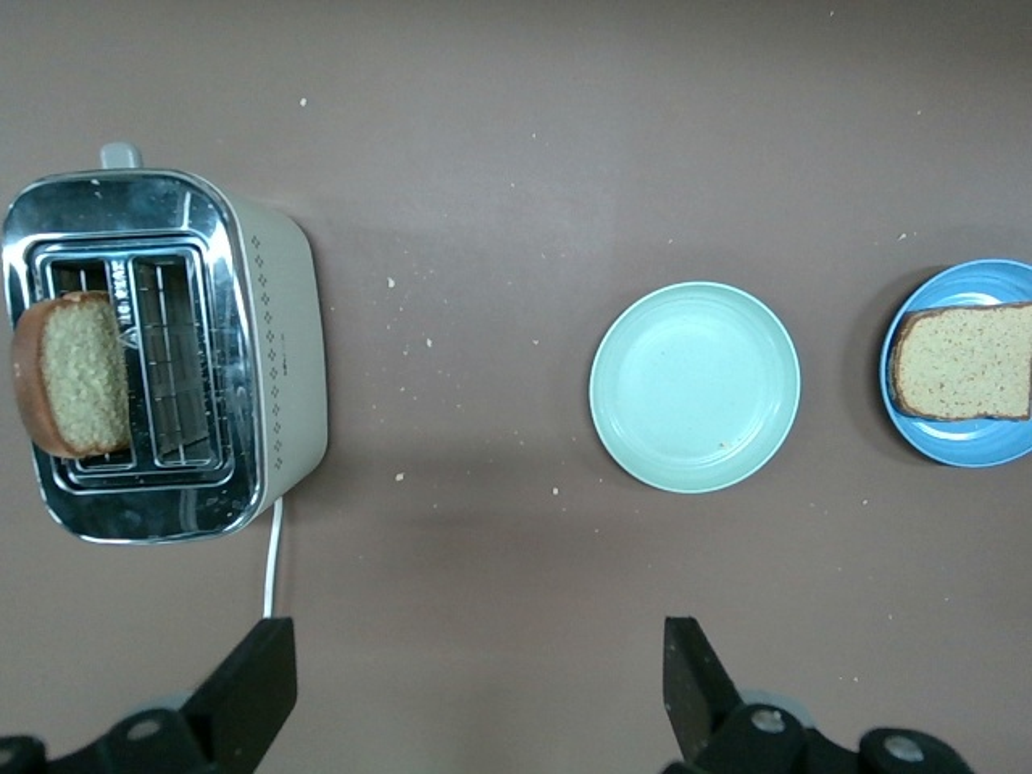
Would pushing the bread slice near (961, 358) away from the toaster near (205, 273) send it rightward in this image?
Answer:
Yes.
To grab the bread slice near (961, 358) from the side while staying clear of the toaster near (205, 273), approach from its right or left side, camera's view?
Answer:
Right.
Suppose the image is mirrored across its vertical midline. Is the plate near (694, 391) then left or right of centre?
Answer:
Left.
